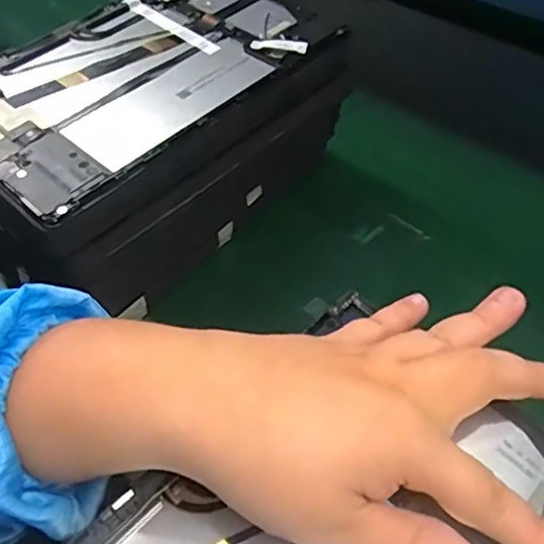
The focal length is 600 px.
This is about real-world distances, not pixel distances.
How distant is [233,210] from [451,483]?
23.2 cm

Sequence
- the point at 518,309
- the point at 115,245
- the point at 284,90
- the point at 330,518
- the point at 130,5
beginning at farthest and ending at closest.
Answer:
the point at 130,5, the point at 284,90, the point at 115,245, the point at 518,309, the point at 330,518

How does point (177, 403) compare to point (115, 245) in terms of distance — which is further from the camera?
point (115, 245)

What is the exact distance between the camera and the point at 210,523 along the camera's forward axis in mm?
235

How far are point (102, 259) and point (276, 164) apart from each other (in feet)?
0.478

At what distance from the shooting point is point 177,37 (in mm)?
375

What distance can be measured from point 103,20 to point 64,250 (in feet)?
0.615

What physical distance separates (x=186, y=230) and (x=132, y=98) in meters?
0.085

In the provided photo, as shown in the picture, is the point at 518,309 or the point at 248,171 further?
the point at 248,171

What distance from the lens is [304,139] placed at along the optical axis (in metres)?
0.413

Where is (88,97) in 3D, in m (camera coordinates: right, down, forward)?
(-0.107, -0.101, 0.332)

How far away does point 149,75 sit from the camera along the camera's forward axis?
1.148ft

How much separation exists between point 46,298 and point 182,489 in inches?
3.66

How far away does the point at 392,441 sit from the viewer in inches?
8.25

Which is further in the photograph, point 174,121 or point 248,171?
point 248,171

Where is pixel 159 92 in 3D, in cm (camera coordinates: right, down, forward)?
(-6.7, -10.6, 34.3)

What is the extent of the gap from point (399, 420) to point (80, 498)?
0.447 feet

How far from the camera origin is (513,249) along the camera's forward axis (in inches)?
22.39

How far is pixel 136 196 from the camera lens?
305 mm

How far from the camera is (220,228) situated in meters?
0.407

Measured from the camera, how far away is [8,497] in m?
0.204

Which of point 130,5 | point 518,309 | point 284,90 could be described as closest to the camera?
point 518,309

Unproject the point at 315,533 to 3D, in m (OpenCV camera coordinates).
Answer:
(0.013, 0.084, 0.205)
